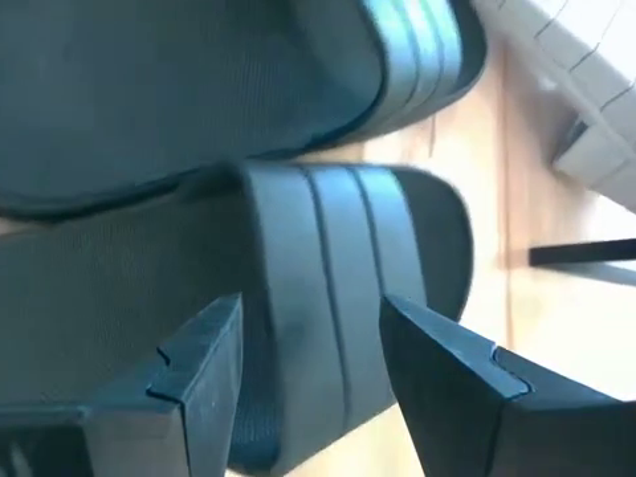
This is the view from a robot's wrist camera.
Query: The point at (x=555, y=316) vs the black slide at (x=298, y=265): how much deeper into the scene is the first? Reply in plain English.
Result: With the black slide at (x=298, y=265) set to zero depth, the point at (x=555, y=316) sits at 0.145 metres.
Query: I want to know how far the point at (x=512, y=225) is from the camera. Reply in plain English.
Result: The camera sees the point at (x=512, y=225) at a depth of 0.256 metres.
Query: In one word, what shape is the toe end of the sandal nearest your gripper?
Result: Rounded
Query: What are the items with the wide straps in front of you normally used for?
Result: They are worn on the feet.
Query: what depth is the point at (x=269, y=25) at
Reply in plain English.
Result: The estimated depth of the point at (x=269, y=25) from the camera is 0.158 metres.
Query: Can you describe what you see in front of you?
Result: I see a pair of dark slide sandals with grey banded straps lying on a light wooden floor, with my gripper's fingers close to one of them and a white object at the upper right.
